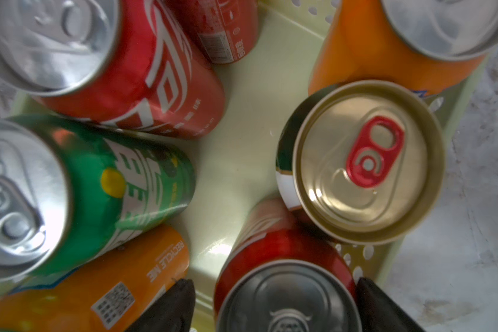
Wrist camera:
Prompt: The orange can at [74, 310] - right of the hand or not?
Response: no

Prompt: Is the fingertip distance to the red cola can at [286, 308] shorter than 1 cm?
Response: no

